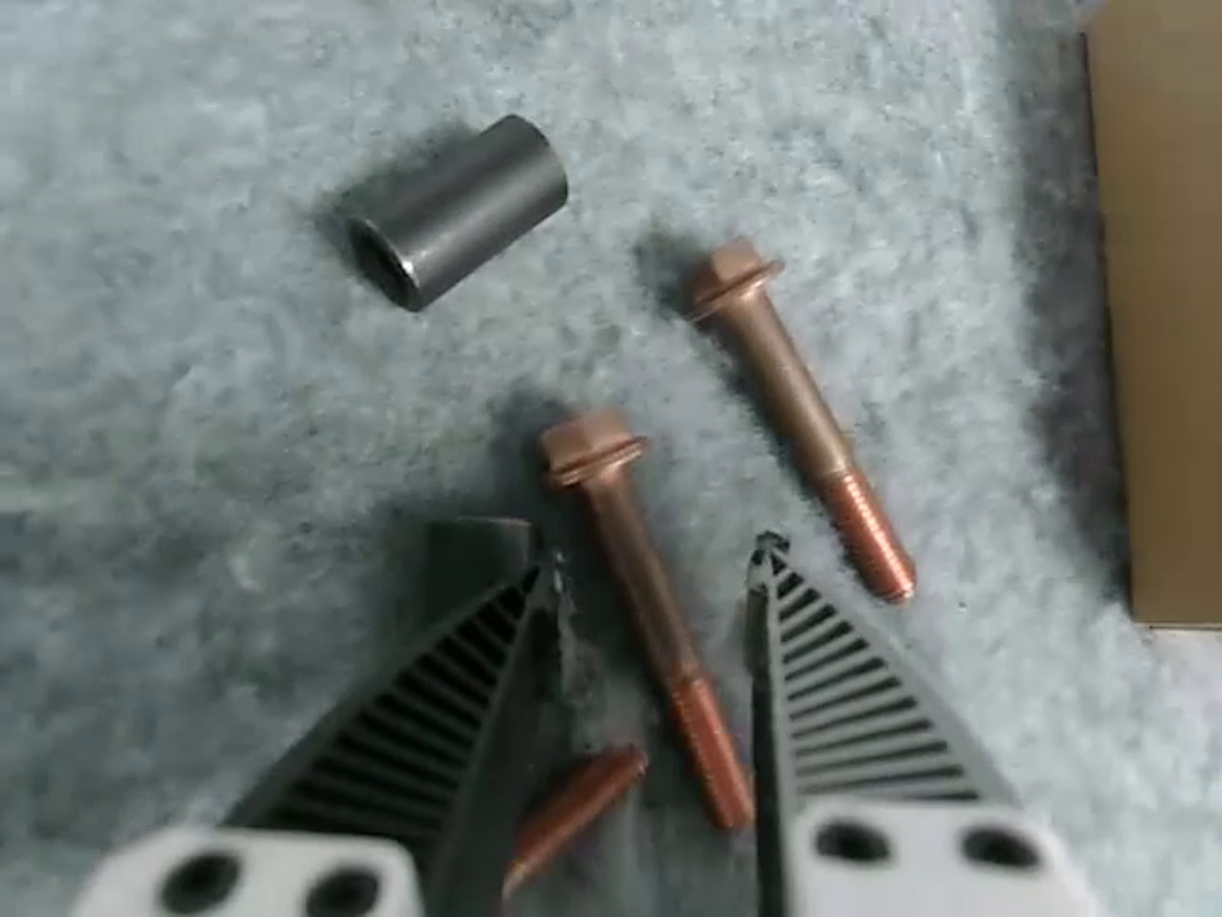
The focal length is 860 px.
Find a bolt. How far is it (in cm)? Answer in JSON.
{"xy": [648, 612], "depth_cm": 14.2}
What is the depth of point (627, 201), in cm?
16.4
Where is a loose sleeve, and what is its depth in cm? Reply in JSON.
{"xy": [461, 213], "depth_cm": 13.7}
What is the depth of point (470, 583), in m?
0.132
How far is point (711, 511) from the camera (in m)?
0.159
